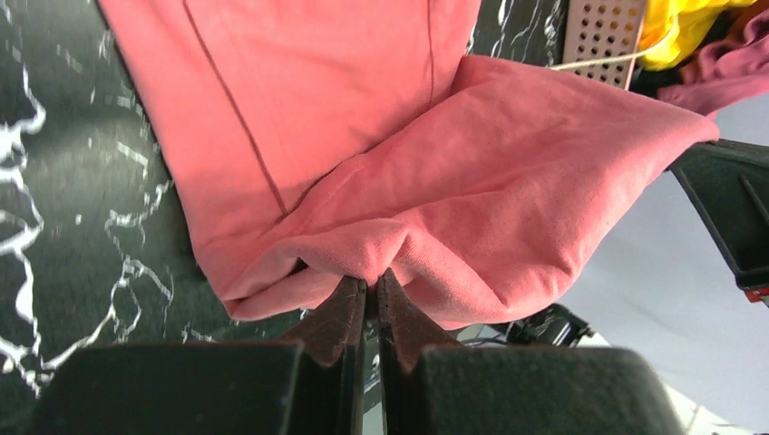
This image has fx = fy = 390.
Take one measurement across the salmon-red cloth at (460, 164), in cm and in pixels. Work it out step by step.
Physical size ≈ 26.0 cm
Edge pixels: (167, 164), (668, 164)
Apparent size = 668 − 167 = 501 px
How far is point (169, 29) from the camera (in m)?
0.184
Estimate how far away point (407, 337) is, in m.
0.077
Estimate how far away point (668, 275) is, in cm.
66.2
